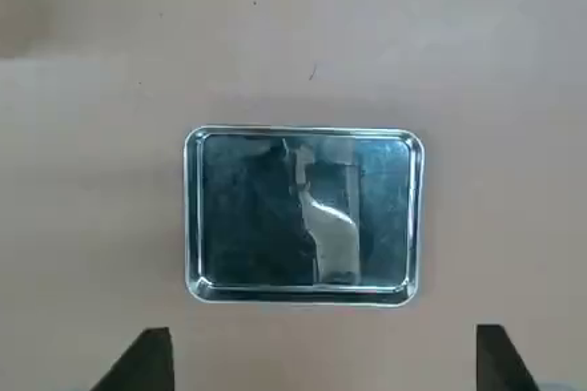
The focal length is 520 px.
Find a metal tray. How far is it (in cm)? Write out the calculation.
Position in the image: (304, 213)
Edges: (186, 212), (418, 218)
Size in the image = sqrt((418 - 186)^2 + (218 - 212)^2) = 232 px
Physical size: about 26.4 cm
Depth = focal length * physical size / size in the image = 520 * 26.4 / 232 = 59.2 cm
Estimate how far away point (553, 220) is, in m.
0.599
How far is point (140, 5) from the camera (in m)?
0.561
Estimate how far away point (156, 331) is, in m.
0.151
